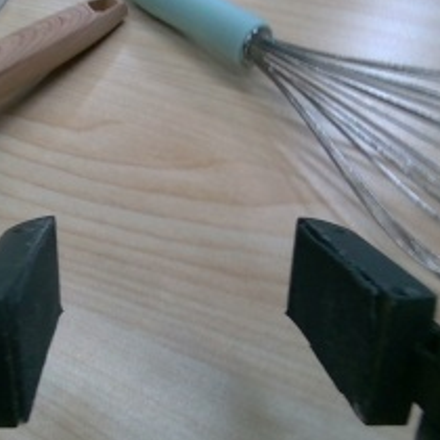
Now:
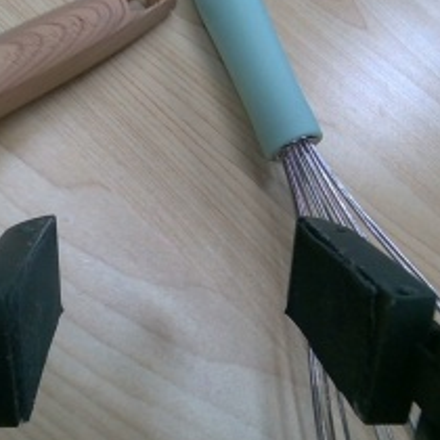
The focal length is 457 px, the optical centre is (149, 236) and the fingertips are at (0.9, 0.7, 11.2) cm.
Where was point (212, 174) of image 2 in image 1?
[200, 94]
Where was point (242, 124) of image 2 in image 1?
[209, 62]
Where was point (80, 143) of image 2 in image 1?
[87, 103]
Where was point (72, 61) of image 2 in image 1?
[61, 44]
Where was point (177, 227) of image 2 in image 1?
[186, 131]
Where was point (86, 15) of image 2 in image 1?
[64, 16]
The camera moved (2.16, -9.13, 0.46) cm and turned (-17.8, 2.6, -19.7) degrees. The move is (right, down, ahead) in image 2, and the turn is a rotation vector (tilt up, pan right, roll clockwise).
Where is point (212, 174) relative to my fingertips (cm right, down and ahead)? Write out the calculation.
Same point in image 1: (200, 94)
Lens distortion: small
Without the rotation = (200, 94) rotated by (17.8, -2.6, 19.7) degrees = (264, -52)
Disparity in y = -52 - 174 = -226 px
Pixels from centre = -52 - 236 = -288 px
Depth = (focal length × move down - pixels from centre × move ahead) / disparity = (457 × (-9.13) - (-288) × 0.46) / (-226) = (-4172.41 - (-132.48)) / (-226) = -4039.93 / (-226) = 17.9 cm
Right of the camera = (x - centre x) × depth / focal length = (212 - 149) × 17.9 / 457 = 2.5 cm
Down from the camera = (y - centre y) × depth / focal length = (174 - 236) × 17.9 / 457 = -2.4 cm
From the fingertips = (right, down, depth) - fingertips = (2.5, -2.4, 17.9) - (0.9, 0.7, 11.2) = (1.6, -3.1, 6.7) cm
Between the fingers? no
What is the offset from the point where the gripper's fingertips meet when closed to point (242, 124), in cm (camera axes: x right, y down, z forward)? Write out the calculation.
Same point in image 1: (209, 62)
Lens distortion: small
Without the rotation = (209, 62) rotated by (17.8, -2.6, 19.7) degrees = (289, -88)
Disparity in y = -88 - 124 = -212 px
Pixels from centre = -88 - 236 = -324 px
Depth = (focal length × move down - pixels from centre × move ahead) / disparity = (457 × (-9.13) - (-324) × 0.46) / (-212) = (-4172.41 - (-149.04)) / (-212) = -4023.37 / (-212) = 19.0 cm
Right of the camera = (x - centre x) × depth / focal length = (242 - 149) × 19.0 / 457 = 3.9 cm
Down from the camera = (y - centre y) × depth / focal length = (124 - 236) × 19.0 / 457 = -4.7 cm
From the fingertips = (right, down, depth) - fingertips = (3.9, -4.7, 19.0) - (0.9, 0.7, 11.2) = (3.0, -5.4, 7.8) cm
Between the fingers? no
